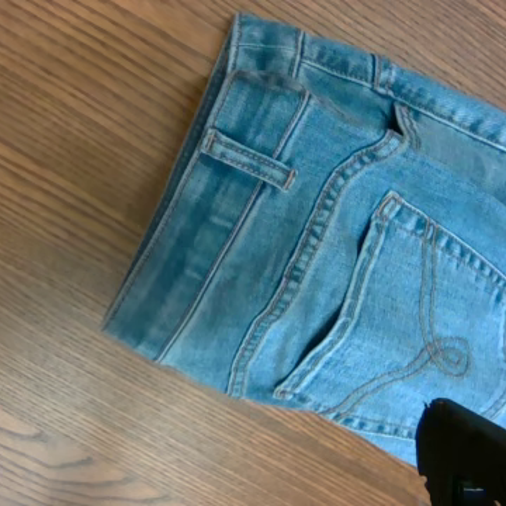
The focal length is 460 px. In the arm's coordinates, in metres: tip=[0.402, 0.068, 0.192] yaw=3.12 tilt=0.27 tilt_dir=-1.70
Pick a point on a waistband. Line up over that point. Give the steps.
Waistband: at (193, 241)
Going straight down, the gripper lands at: (197, 269)
Gap right in the picture: about -0.002 m
Gap up in the picture: about 0.014 m
Picture right, in the arm's axes = (cos(yaw), sin(yaw)) = (cos(3.12), sin(3.12)) = (-1.000, 0.022)
Picture up, in the arm's axes = (-sin(yaw), cos(yaw)) = (-0.022, -1.000)
Move = gap right * picture right + gap up * picture up = -0.002 * (-1.000, 0.022) + 0.014 * (-0.022, -1.000) = (0.002, -0.014) m
Goal = tip + move = (0.402, 0.068) + (0.002, -0.014) = (0.404, 0.054) m
Length of the move = sqrt(0.002^2 + (-0.014)^2) = 0.014 m
Lined up already (within 0.02 m)? 0.014 < 0.02, so yes
